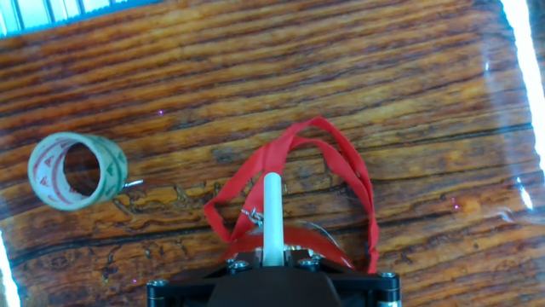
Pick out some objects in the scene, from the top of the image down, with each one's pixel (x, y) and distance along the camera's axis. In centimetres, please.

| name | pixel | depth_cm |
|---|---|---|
| red ribbon | [271, 157] | 47.1 |
| tape roll | [47, 178] | 45.2 |

